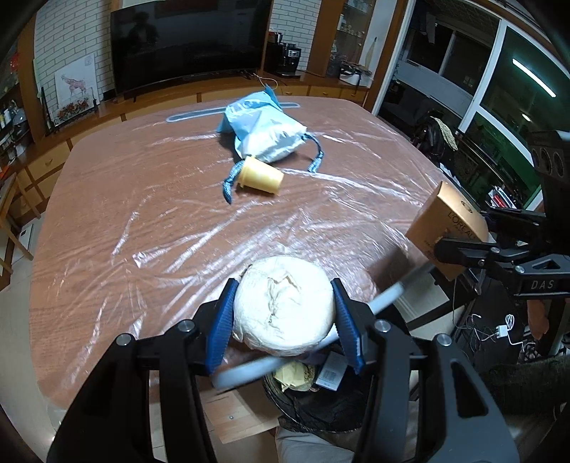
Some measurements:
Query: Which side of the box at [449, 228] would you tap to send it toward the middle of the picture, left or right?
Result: right
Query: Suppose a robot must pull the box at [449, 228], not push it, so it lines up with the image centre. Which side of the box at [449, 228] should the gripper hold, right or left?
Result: left
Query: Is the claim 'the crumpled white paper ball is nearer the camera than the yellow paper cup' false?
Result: no
